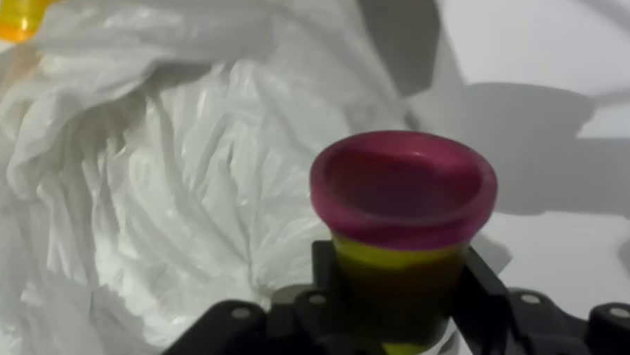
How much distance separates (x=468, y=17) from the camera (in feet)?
0.783

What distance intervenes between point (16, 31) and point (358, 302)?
210 millimetres

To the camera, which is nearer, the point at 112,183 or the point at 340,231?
the point at 340,231

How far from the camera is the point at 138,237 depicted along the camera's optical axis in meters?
0.315

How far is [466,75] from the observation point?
0.819 ft

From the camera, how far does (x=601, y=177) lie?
25.5 cm

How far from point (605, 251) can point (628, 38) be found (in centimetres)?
10.9

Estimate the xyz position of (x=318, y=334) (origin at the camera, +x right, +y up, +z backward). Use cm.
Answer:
(0.1, -3.3, -10.5)

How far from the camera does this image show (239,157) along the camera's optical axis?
0.955 ft

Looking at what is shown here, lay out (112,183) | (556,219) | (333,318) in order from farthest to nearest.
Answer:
(112,183), (556,219), (333,318)

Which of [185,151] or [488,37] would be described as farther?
[185,151]

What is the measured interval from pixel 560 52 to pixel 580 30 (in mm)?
12

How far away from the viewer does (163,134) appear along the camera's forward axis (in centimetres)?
28.9

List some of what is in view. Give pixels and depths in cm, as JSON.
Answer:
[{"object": "pink lid", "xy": [403, 189], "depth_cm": 15.0}]

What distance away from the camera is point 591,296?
11.14 inches

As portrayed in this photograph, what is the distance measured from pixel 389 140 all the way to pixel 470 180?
28 millimetres

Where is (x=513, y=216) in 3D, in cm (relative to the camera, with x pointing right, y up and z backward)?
(10.5, -2.1, -27.4)

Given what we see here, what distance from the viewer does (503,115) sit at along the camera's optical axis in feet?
0.830
